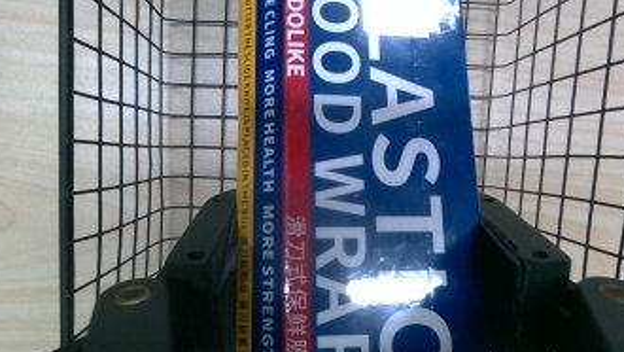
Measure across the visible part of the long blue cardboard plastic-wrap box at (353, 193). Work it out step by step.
True span ≈ 4.3 cm
Endpoints: (239, 193), (475, 193)
Apparent span = 475 - 239 = 236 px
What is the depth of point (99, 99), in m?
0.113
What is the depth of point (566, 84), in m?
0.185
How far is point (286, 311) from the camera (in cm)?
6.8
